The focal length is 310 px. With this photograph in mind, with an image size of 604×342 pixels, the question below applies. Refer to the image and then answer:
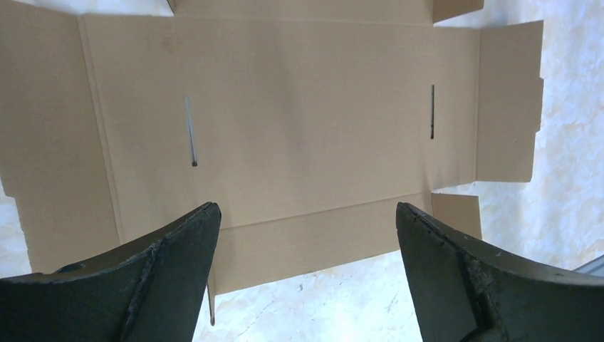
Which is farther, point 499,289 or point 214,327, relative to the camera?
point 214,327

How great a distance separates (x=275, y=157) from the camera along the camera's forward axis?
0.29 m

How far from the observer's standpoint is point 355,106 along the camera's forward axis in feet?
1.03

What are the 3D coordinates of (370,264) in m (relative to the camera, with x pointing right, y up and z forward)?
(0.075, -0.110, 0.362)

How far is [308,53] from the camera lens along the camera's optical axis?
28.6 centimetres

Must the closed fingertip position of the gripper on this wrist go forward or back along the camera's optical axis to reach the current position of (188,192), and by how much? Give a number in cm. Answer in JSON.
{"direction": "forward", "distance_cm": 12.3}

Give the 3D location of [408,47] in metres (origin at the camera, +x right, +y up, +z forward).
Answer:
(0.107, 0.130, 0.323)

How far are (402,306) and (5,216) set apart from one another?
0.41 m

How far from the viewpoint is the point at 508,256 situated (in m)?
0.08

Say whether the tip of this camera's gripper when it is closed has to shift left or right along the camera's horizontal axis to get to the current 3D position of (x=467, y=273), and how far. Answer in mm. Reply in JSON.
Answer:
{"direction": "right", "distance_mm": 44}

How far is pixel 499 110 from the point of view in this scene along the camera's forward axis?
1.225 feet

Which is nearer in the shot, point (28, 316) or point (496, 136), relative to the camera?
point (28, 316)

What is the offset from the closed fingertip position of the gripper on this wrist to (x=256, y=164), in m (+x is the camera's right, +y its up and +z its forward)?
(-0.047, 0.026, 0.140)

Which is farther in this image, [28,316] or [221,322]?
[221,322]

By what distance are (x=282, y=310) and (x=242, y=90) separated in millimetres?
231

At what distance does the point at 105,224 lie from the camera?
250mm

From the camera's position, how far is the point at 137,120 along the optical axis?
0.814ft

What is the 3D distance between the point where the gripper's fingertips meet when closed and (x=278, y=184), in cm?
15.4

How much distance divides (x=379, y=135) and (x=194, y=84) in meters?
0.19

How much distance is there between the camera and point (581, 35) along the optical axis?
1.358ft

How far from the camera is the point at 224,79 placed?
265mm

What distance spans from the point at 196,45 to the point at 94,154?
11.9cm

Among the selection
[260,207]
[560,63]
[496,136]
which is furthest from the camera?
[560,63]

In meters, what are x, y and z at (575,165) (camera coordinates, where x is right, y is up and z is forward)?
(0.410, 0.008, 0.464)

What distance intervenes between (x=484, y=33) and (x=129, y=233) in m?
0.43

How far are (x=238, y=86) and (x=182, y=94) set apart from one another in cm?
4.7

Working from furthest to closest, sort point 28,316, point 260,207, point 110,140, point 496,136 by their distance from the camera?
point 496,136, point 260,207, point 110,140, point 28,316
